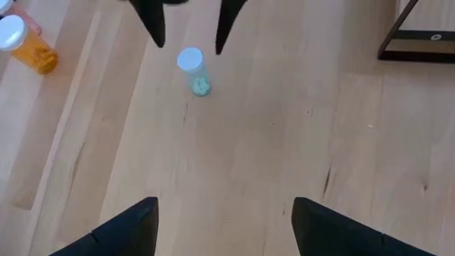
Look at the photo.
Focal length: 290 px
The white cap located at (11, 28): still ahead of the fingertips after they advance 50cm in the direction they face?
nope
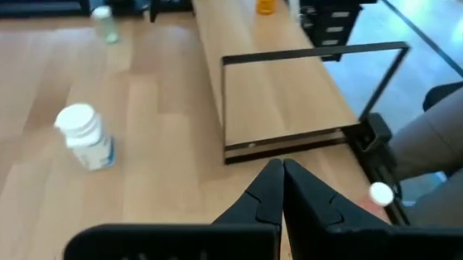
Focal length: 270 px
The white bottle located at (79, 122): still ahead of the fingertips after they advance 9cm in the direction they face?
yep
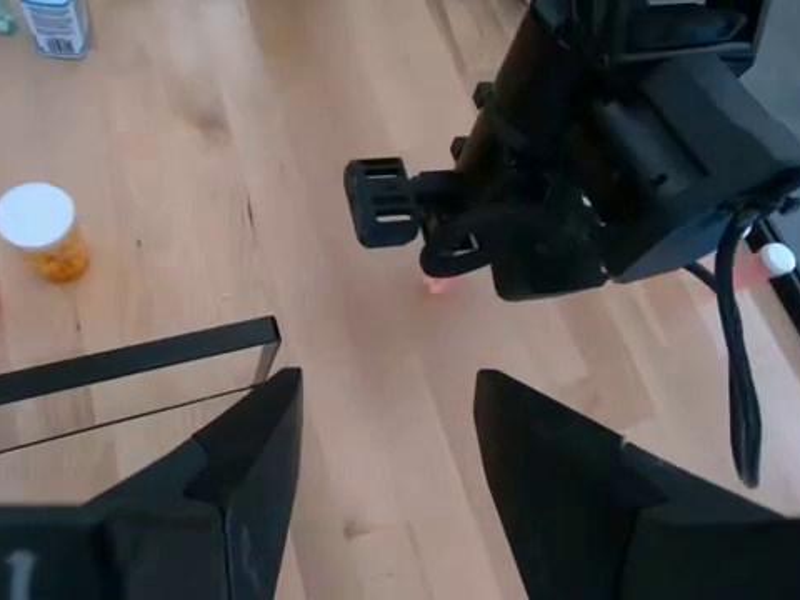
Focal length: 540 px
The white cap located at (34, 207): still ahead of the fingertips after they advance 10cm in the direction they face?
yep
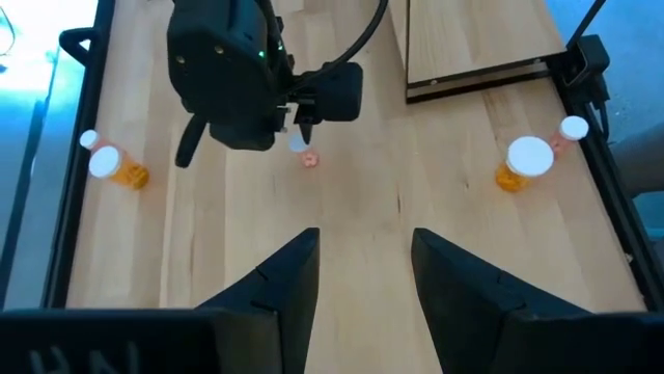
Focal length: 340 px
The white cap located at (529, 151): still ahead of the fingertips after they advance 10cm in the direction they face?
yep
